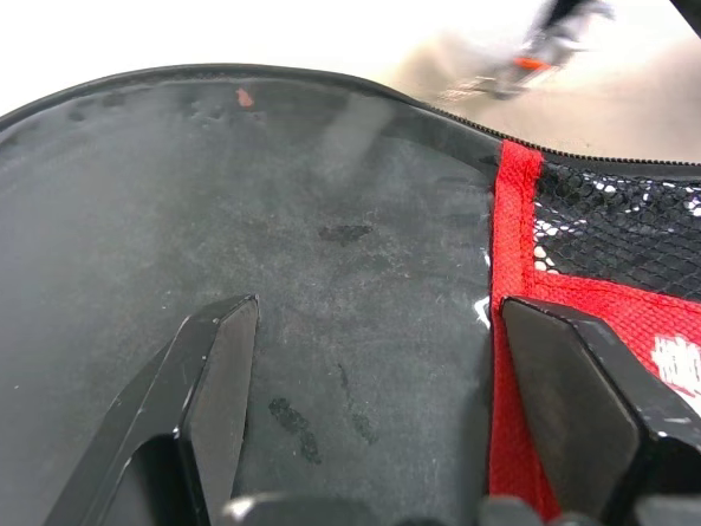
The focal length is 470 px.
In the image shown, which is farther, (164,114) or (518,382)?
(164,114)

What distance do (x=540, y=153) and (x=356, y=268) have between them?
0.066 m

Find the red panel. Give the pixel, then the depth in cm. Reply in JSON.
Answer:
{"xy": [512, 247], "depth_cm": 12.2}

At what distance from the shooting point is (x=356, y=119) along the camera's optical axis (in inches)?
5.91

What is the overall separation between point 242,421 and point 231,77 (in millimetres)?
113

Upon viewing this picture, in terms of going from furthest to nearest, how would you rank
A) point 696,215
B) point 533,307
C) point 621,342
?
point 696,215, point 533,307, point 621,342

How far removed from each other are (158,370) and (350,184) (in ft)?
0.270

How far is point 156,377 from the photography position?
69 millimetres

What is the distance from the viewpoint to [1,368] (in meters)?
0.101

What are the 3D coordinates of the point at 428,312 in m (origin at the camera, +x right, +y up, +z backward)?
(0.019, -0.012, -0.114)

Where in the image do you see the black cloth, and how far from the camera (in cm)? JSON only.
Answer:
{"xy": [320, 223], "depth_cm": 13.0}

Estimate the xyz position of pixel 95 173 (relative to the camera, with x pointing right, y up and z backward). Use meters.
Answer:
(-0.074, 0.026, -0.135)

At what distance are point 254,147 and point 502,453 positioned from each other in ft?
0.354

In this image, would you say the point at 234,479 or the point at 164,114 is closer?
the point at 234,479

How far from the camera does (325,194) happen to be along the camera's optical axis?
0.443ft

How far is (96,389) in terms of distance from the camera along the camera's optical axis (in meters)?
0.100

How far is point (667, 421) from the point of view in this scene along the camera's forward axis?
0.062 metres

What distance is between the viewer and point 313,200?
134 mm

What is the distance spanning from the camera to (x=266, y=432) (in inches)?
3.80
